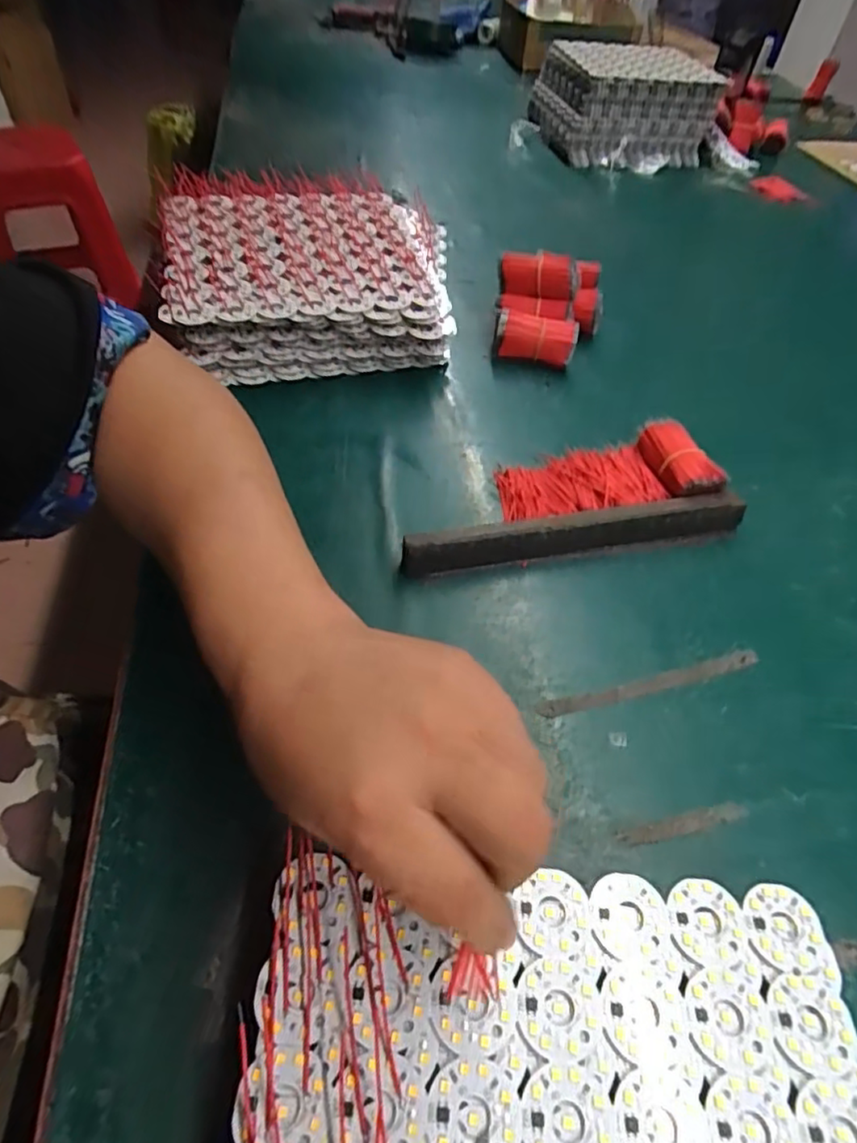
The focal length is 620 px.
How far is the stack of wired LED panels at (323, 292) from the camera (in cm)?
57.4
